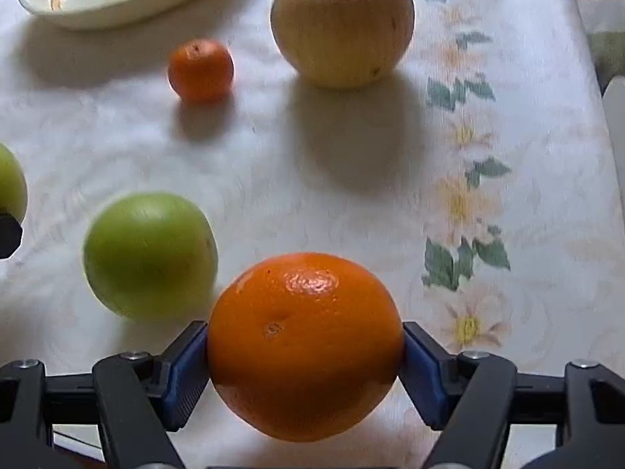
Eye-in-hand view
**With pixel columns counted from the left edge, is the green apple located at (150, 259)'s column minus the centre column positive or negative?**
Negative

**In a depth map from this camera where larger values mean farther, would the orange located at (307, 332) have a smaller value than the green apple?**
Yes

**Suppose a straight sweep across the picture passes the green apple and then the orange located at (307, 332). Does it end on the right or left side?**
Right

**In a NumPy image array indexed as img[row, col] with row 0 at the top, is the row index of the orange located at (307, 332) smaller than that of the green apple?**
No

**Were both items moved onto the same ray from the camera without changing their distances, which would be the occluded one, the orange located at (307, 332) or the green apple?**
The green apple

